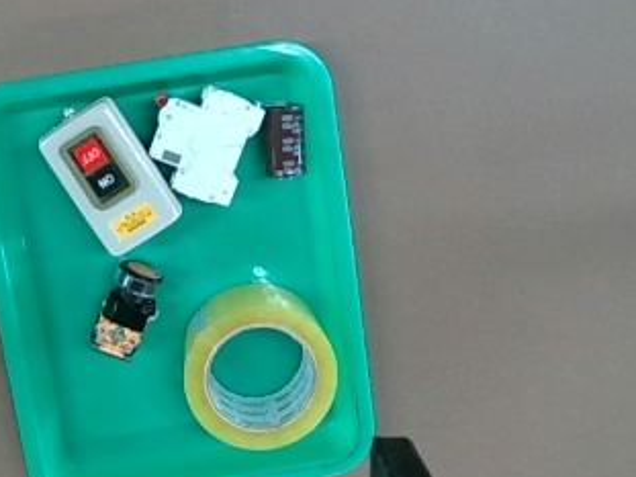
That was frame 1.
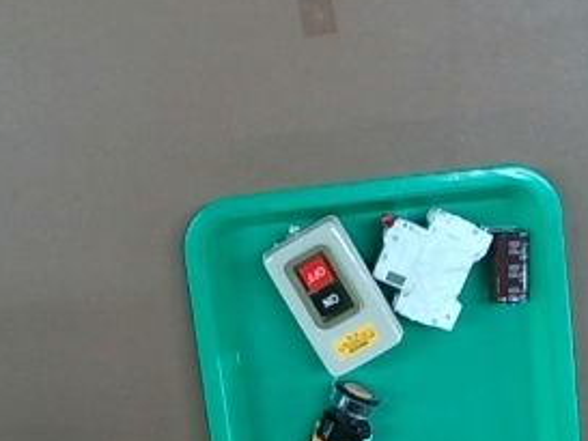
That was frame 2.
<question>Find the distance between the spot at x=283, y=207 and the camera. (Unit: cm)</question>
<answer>58.5 centimetres.</answer>
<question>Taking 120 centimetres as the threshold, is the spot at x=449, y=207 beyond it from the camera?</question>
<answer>No.</answer>
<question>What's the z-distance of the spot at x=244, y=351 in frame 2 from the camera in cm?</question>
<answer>61.1 centimetres.</answer>
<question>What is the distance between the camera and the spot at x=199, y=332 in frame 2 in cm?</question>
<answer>59.0 centimetres.</answer>
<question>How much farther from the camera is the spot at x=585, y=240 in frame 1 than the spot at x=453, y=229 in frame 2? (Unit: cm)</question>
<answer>8.6 centimetres.</answer>
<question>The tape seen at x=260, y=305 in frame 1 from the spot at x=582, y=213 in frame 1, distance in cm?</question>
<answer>26.2 centimetres.</answer>
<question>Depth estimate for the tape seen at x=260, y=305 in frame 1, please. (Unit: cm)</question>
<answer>57.1 centimetres.</answer>
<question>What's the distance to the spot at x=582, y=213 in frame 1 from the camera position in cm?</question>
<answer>64.8 centimetres.</answer>
